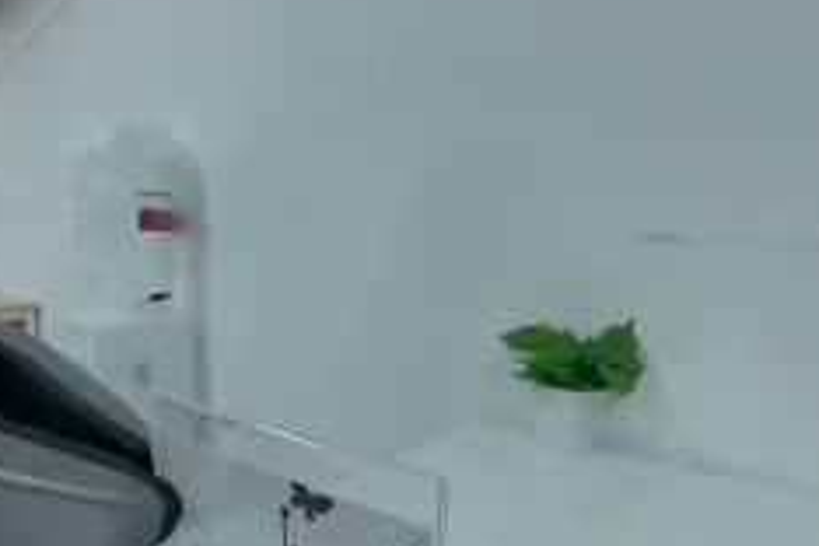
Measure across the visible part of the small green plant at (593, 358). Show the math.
Actual span ≈ 16.4 cm
Endpoints: (519, 358), (642, 358)
Span in the image = 642 - 519 = 123 px
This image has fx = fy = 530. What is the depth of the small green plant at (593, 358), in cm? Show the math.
Distance from the camera = focal length × actual span / span in the image = 530 × 16.4 / 123 = 70.7 cm
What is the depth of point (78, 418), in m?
0.149
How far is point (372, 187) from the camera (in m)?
0.940
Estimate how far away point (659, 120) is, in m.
0.650
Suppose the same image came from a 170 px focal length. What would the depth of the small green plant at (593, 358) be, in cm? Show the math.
Distance from the camera = focal length × actual span / span in the image = 170 × 16.4 / 123 = 22.7 cm
